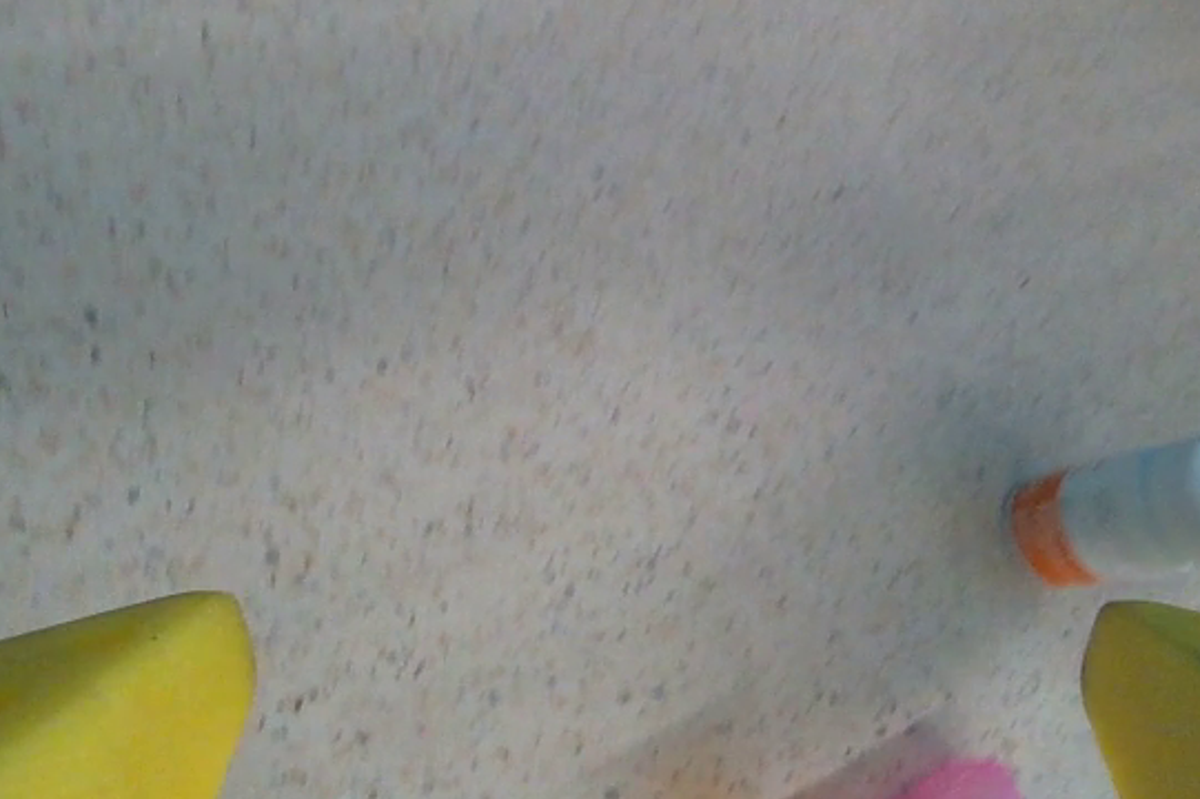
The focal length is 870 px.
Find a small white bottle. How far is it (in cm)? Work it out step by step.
Pixel: (1156, 511)
Endpoints: (1132, 453), (1153, 575)
Span in the image = √((1153 - 1132)² + (575 - 453)²) = 124 px
Physical span ≈ 4.2 cm
Depth = focal length · physical span / span in the image = 870 · 4.2 / 124 = 29.5 cm
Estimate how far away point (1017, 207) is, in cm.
41.3
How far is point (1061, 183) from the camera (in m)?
0.434
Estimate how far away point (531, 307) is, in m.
0.294
